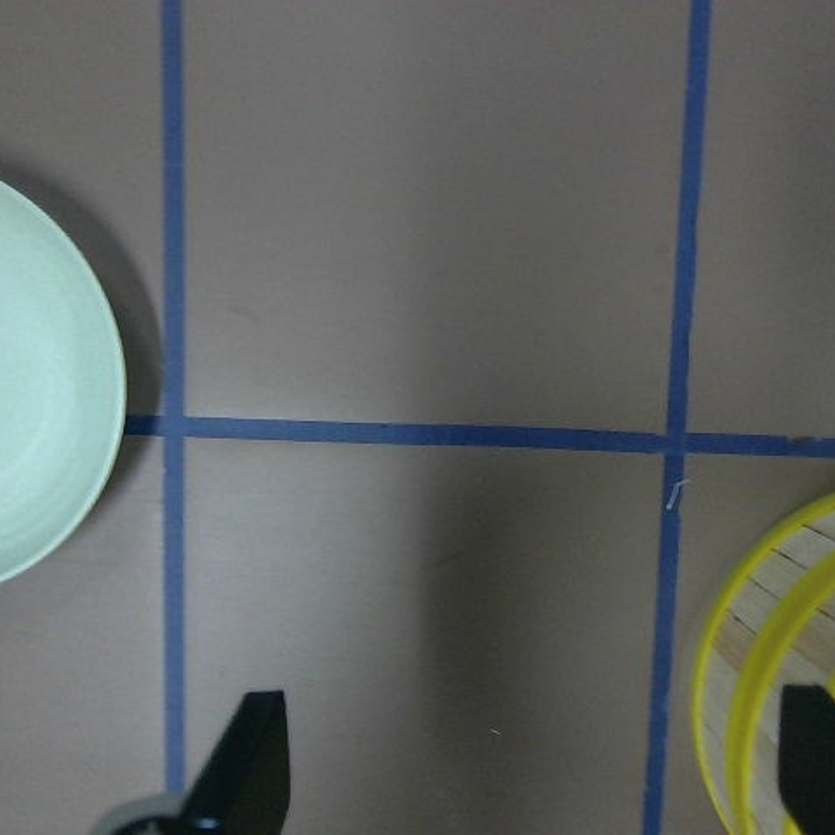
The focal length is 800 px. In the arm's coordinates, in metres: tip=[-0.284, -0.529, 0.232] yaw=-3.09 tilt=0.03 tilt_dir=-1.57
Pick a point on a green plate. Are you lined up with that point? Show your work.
Green plate: pixel (14, 366)
Spot straight below the gripper: (490, 501)
Gap right in the image ≈ -0.227 m
Gap up in the image ≈ 0.069 m
Image right, in the arm's axes = (cos(yaw), sin(yaw)) = (cos(-3.09), sin(-3.09)) = (-0.999, -0.052)
Image up, in the arm's axes = (-sin(yaw), cos(yaw)) = (0.052, -0.999)
Move = gap right × image right + gap up × image up = -0.227 × (-0.999, -0.052) + 0.069 × (0.052, -0.999) = (0.230, -0.057) m
Goal = tip + move = (-0.284, -0.529) + (0.230, -0.057) = (-0.054, -0.586) m
Length of the move = √(0.230² + (-0.057)²) = 0.237 m
Lined up (within 0.02 m)? 0.237 ≥ 0.02, so no
